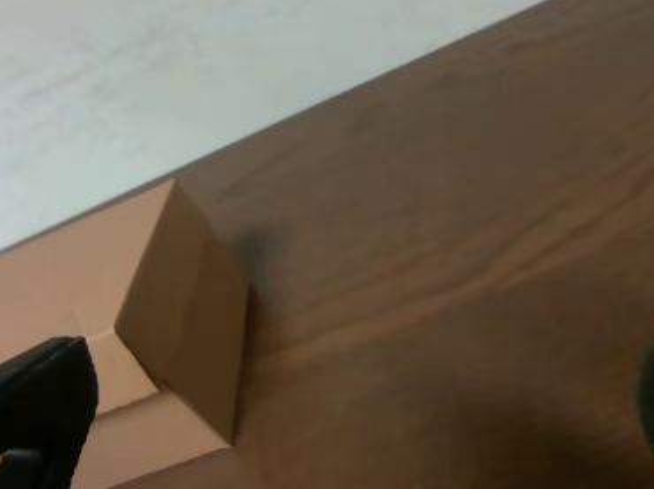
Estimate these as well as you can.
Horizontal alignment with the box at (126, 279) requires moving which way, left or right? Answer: left
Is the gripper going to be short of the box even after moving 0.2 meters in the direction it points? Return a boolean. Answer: false
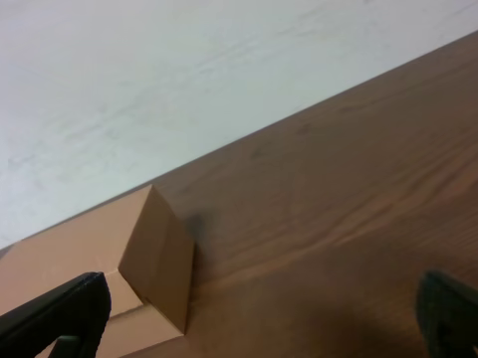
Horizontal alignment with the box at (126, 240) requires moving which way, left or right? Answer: left
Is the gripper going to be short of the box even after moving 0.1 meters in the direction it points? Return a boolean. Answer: true
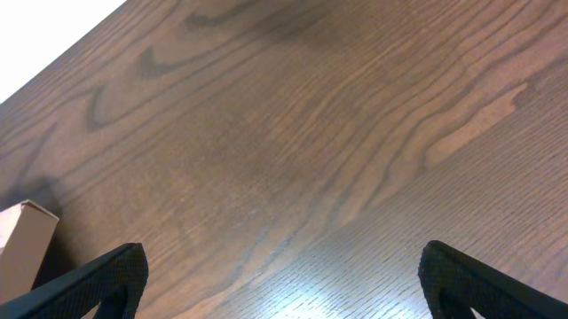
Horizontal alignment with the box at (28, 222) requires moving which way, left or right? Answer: left
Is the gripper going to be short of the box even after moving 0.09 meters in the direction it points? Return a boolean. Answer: true
